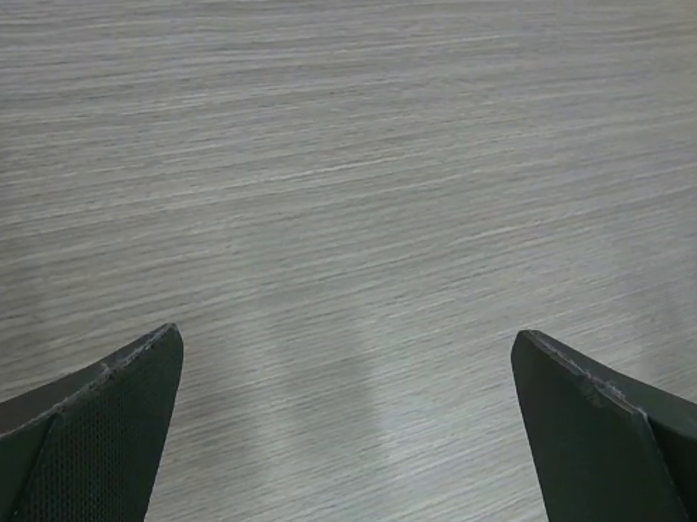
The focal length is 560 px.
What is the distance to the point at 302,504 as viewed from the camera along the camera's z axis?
0.782ft

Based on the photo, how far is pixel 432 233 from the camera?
0.956ft

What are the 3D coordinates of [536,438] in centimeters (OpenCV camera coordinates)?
(4.6, 4.3, 13.1)

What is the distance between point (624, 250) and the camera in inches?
12.71

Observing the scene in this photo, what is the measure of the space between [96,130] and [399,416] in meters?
0.194

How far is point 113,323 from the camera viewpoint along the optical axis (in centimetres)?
23.9

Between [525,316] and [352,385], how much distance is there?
10.3 cm

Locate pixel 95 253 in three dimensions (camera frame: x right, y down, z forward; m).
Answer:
(-0.110, -0.003, 0.244)

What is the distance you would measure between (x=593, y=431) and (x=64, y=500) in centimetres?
9.3

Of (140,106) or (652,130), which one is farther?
(652,130)

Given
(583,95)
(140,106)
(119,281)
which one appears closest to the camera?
(119,281)

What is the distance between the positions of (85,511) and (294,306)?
0.168 metres

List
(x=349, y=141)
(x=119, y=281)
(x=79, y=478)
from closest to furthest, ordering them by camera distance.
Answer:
1. (x=79, y=478)
2. (x=119, y=281)
3. (x=349, y=141)

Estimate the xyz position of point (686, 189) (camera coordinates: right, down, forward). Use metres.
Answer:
(0.218, -0.046, 0.350)

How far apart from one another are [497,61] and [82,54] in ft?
0.749

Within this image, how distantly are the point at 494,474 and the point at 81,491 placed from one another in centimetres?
21.6

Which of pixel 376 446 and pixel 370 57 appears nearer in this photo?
pixel 376 446

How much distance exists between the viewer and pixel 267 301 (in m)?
0.259

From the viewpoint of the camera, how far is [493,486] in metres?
0.262

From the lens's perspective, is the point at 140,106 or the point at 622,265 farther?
the point at 622,265

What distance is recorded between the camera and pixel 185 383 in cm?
23.9

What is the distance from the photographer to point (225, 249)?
10.25 inches

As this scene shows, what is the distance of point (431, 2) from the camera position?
0.334 meters
